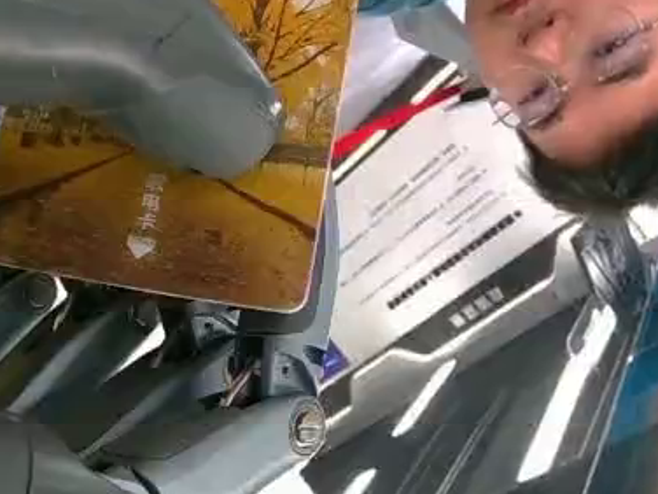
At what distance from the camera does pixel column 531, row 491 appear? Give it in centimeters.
337.2
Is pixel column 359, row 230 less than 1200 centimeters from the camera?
Yes
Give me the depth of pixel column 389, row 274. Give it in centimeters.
586.5
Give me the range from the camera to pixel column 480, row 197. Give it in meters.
5.733
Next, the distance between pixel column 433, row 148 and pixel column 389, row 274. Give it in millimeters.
1004
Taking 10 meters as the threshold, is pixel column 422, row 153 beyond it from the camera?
No
